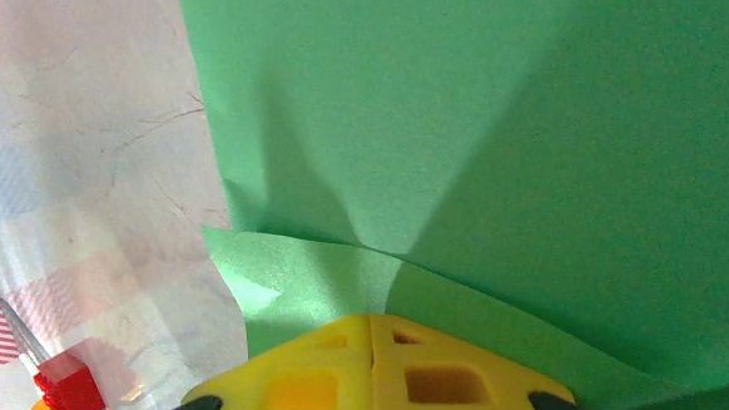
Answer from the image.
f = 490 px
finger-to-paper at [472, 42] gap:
2 inches
